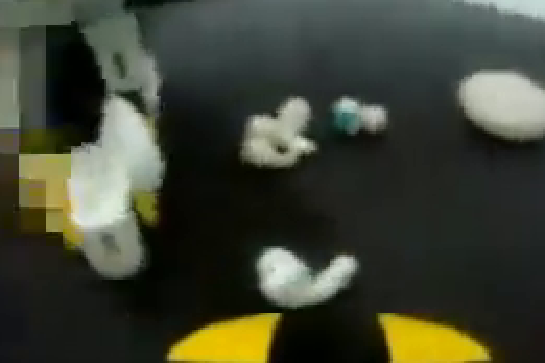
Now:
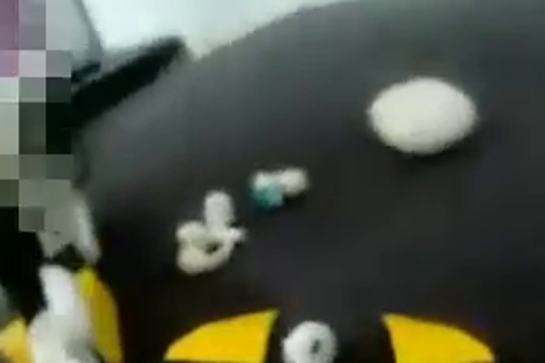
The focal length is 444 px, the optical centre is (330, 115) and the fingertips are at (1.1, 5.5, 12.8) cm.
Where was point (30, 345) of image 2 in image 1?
[68, 172]
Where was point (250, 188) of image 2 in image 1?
[331, 108]
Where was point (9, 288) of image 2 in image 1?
[53, 113]
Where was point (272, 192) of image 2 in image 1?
[351, 120]
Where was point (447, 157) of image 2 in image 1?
[522, 149]
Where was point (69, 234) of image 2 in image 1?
[137, 81]
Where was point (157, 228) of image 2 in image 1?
[225, 115]
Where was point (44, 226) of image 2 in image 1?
[108, 63]
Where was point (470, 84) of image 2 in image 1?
out of view
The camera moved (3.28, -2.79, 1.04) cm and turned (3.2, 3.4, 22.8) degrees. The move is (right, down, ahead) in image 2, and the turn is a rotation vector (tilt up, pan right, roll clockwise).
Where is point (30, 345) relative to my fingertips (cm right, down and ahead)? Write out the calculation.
Match in image 1: (68, 172)
Lens distortion: too large to triangulate
Depth ≈ 13.8 cm
Right of the camera ≈ -12.8 cm
Down from the camera ≈ 9.8 cm
From the fingertips = (right, down, depth) - fingertips = (-12.8, 9.8, 13.8) - (1.1, 5.5, 12.8) = (-13.9, 4.3, 1.0) cm
Would closing now pinch that exact spot? no
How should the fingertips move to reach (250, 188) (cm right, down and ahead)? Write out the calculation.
Match in image 1: (331, 108)
Lens distortion: small
With the camera's turn undone = (331, 108) rotated by (-3.2, -3.4, -22.8) degrees = (307, 138)
Shift in x = 307 - 250 = 57 px
Pixels from centre = 307 - 330 = -23 px
Depth = (focal length * move right - pixels from centre * move ahead) / shift = (444 * 3.28 - (-23) * 1.04) / 57 = (1456.32 - (-23.92)) / 57 = 1480.24 / 57 = 26.0 cm
Right of the camera = (x - centre x) * depth / focal length = (250 - 330) * 26.0 / 444 = -4.7 cm
Down from the camera = (y - centre y) * depth / focal length = (188 - 115) * 26.0 / 444 = 4.3 cm
From the fingertips = (right, down, depth) - fingertips = (-4.7, 4.3, 26.0) - (1.1, 5.5, 12.8) = (-5.8, -1.2, 13.2) cm
Would closing now pinch that exact spot? no
